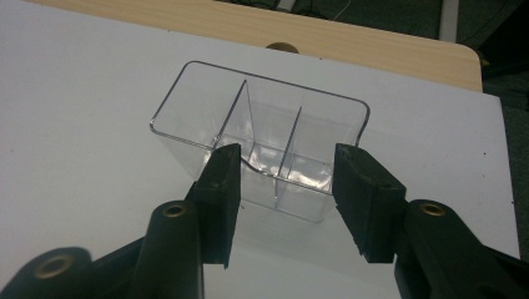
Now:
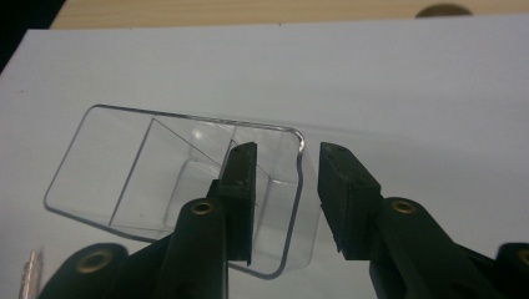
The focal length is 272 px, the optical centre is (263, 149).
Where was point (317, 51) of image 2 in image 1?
[189, 55]
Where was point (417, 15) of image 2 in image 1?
[268, 46]
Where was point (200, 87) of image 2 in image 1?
[93, 64]
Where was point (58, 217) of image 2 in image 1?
out of view
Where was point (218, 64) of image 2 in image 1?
[114, 50]
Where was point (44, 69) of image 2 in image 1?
out of view
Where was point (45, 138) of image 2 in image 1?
out of view
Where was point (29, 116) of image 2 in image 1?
out of view
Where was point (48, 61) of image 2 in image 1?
out of view
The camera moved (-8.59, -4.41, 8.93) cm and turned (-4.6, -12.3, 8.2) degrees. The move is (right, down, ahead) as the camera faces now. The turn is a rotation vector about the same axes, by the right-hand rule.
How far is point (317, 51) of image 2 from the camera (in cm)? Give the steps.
In image 1: (189, 55)
Lens distortion: small
With the camera's turn undone = (189, 55) rotated by (4.6, 12.3, -8.2) degrees = (234, 42)
Parallax in x = 234 - 317 = -83 px
Pixels from centre = 234 - 263 = -29 px
Depth = (focal length * move right - pixels from centre * move ahead) / parallax = (272 * (-8.59) - (-29) * 8.93) / (-83) = (-2336.48 - (-258.97)) / (-83) = -2077.51 / (-83) = 25.0 cm
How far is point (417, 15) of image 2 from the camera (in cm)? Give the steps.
In image 1: (268, 46)
Lens distortion: small
With the camera's turn undone = (268, 46) rotated by (4.6, 12.3, -8.2) degrees = (311, 14)
Parallax in x = 311 - 417 = -106 px
Pixels from centre = 311 - 263 = 48 px
Depth = (focal length * move right - pixels from centre * move ahead) / parallax = (272 * (-8.59) - 48 * 8.93) / (-106) = (-2336.48 - 428.64) / (-106) = -2765.12 / (-106) = 26.1 cm
